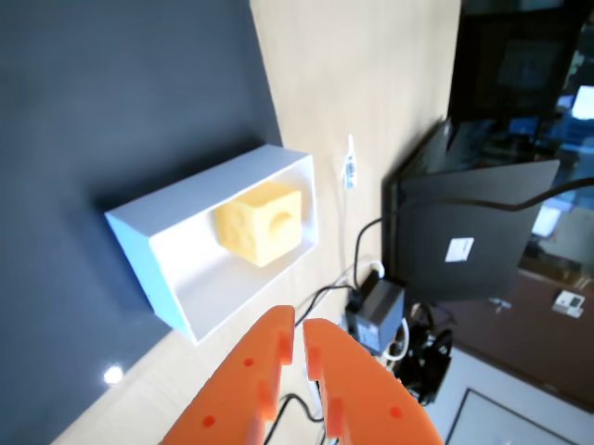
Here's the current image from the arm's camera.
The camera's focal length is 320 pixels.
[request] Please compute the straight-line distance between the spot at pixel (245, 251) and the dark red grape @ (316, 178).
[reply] dark red grape not visible
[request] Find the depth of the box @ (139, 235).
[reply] 172 millimetres
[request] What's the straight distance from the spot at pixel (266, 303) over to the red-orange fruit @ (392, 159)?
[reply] not in frame
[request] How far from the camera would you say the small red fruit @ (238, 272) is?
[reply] not in frame
